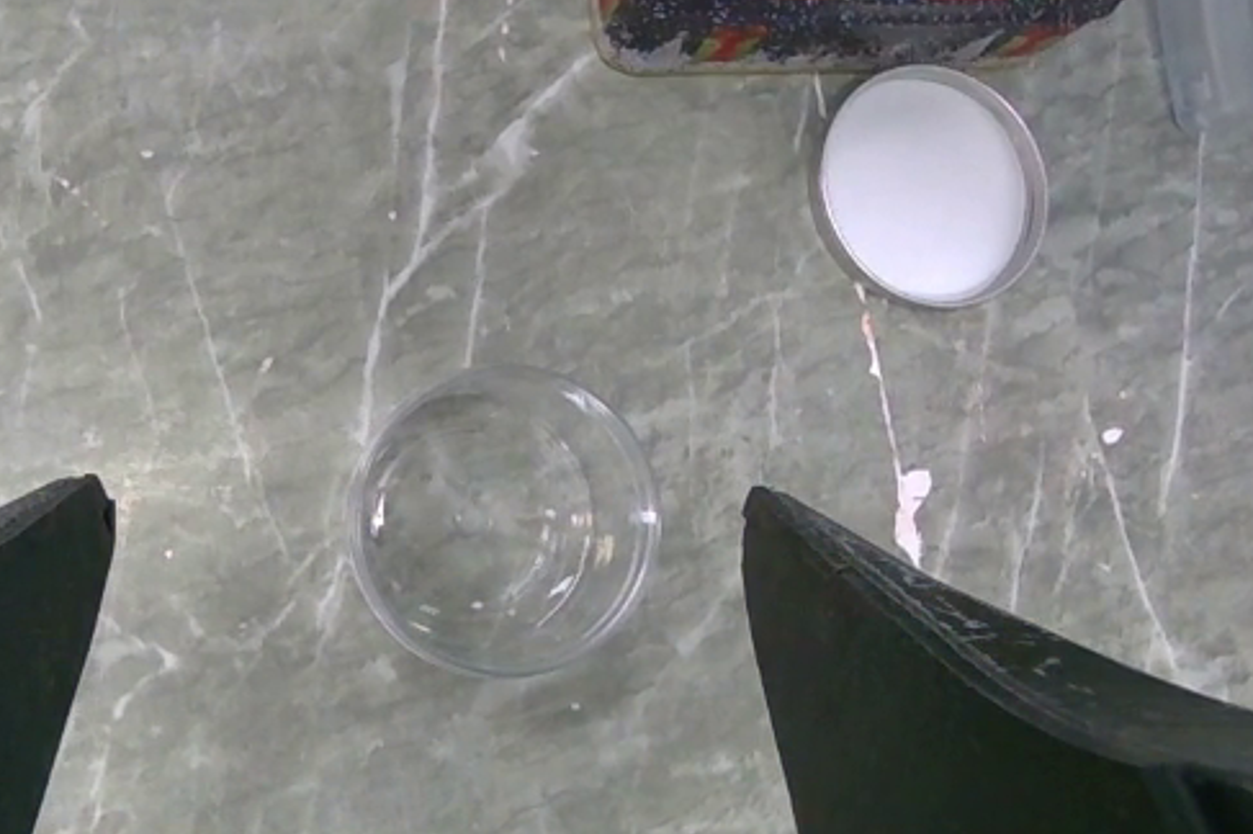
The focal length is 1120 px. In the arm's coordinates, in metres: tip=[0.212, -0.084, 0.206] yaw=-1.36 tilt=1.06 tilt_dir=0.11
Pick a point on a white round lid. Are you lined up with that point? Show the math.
White round lid: pixel (935, 166)
Going straight down, the gripper lands at: (329, 538)
Offset right in the image ≈ 0.206 m
Offset up in the image ≈ 0.132 m
Image right, in the arm's axes = (cos(yaw), sin(yaw)) = (cos(-1.36), sin(-1.36)) = (0.209, -0.978)
Image up, in the arm's axes = (-sin(yaw), cos(yaw)) = (0.978, 0.209)
Move = offset right * image right + offset up * image up = 0.206 * (0.209, -0.978) + 0.132 * (0.978, 0.209) = (0.172, -0.174) m
New position = tip + move = (0.212, -0.084) + (0.172, -0.174) = (0.384, -0.258) m
Length of the move = sqrt(0.172^2 + (-0.174)^2) = 0.245 m
Lined up (within 0.02 m)? 0.245 >= 0.02, so no
